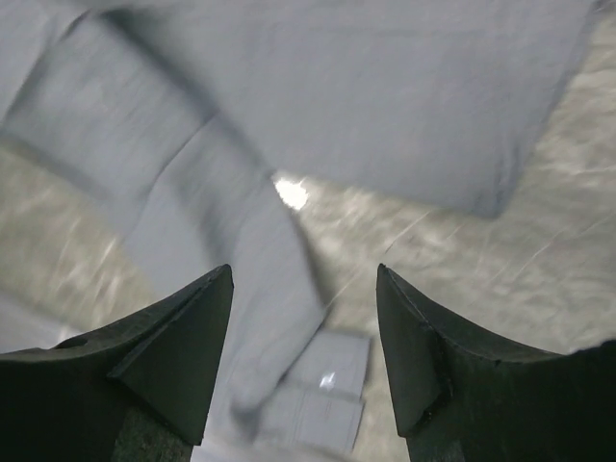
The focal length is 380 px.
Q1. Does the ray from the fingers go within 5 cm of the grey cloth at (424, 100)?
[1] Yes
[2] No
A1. 2

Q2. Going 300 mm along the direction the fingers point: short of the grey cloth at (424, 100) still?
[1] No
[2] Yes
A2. 1

